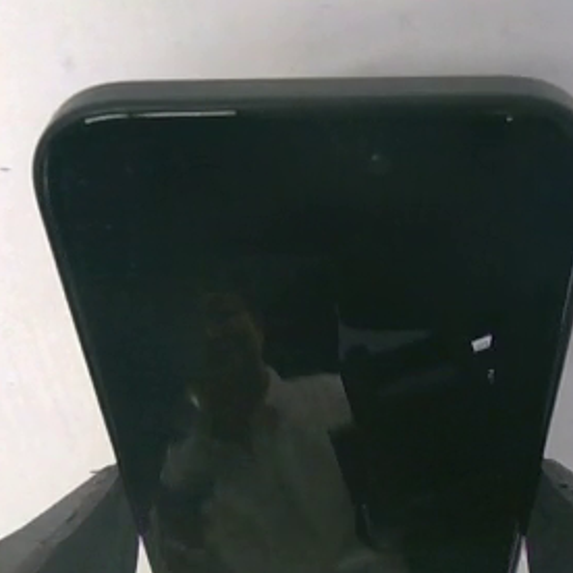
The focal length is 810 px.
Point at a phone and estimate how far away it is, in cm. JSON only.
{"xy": [322, 277], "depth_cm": 10.9}
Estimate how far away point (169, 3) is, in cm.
17.3
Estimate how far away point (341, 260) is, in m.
0.108
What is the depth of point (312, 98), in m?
0.095
